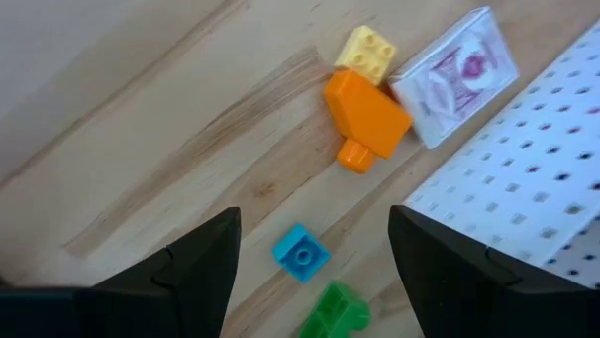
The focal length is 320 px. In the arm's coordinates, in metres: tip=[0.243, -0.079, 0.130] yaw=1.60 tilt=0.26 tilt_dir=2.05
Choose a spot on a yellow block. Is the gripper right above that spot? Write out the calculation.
Yellow block: pixel (368, 52)
Going straight down, the gripper lands at: (258, 144)
Error right in the image ≈ 0.078 m
Error up in the image ≈ 0.068 m
Image right, in the arm's axes = (cos(yaw), sin(yaw)) = (cos(1.60), sin(1.60)) = (-0.029, 1.000)
Image up, in the arm's axes = (-sin(yaw), cos(yaw)) = (-1.000, -0.029)
Move = error right × image right + error up × image up = 0.078 × (-0.029, 1.000) + 0.068 × (-1.000, -0.029) = (-0.070, 0.076) m
New position = tip + move = (0.243, -0.079) + (-0.070, 0.076) = (0.173, -0.003) m
Length of the move = √((-0.070)² + 0.076²) = 0.103 m
Lined up (within 0.02 m)? 0.103 ≥ 0.02, so no
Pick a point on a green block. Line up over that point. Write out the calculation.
Green block: pixel (340, 316)
Going straight down, the gripper lands at: (258, 144)
Error right in the image ≈ 0.058 m
Error up in the image ≈ -0.138 m
Image right, in the arm's axes = (cos(yaw), sin(yaw)) = (cos(1.60), sin(1.60)) = (-0.029, 1.000)
Image up, in the arm's axes = (-sin(yaw), cos(yaw)) = (-1.000, -0.029)
Move = error right × image right + error up × image up = 0.058 × (-0.029, 1.000) + (-0.138) × (-1.000, -0.029) = (0.136, 0.062) m
New position = tip + move = (0.243, -0.079) + (0.136, 0.062) = (0.379, -0.017) m
Length of the move = √(0.136² + 0.062²) = 0.149 m
Already lined up (within 0.02 m)? 0.149 ≥ 0.02, so no
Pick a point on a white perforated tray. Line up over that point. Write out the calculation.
White perforated tray: pixel (514, 192)
Going straight down, the gripper lands at: (258, 144)
Error right in the image ≈ 0.160 m
Error up in the image ≈ -0.026 m
Image right, in the arm's axes = (cos(yaw), sin(yaw)) = (cos(1.60), sin(1.60)) = (-0.029, 1.000)
Image up, in the arm's axes = (-sin(yaw), cos(yaw)) = (-1.000, -0.029)
Move = error right × image right + error up × image up = 0.160 × (-0.029, 1.000) + (-0.026) × (-1.000, -0.029) = (0.021, 0.161) m
New position = tip + move = (0.243, -0.079) + (0.021, 0.161) = (0.264, 0.082) m
Length of the move = √(0.021² + 0.161²) = 0.162 m
Already lined up (within 0.02 m)? 0.162 ≥ 0.02, so no
